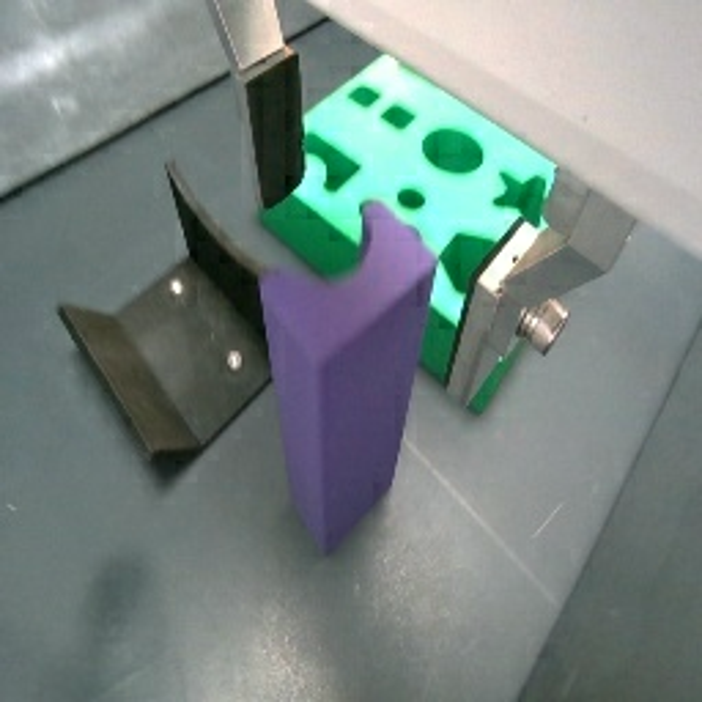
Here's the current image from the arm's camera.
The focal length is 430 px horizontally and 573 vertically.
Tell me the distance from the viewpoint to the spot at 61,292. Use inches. About 13.6 inches
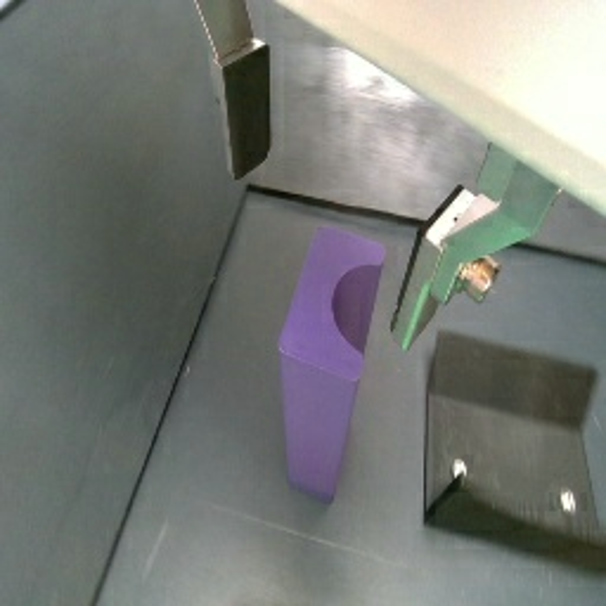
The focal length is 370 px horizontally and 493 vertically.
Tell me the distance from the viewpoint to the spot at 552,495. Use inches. About 10.4 inches
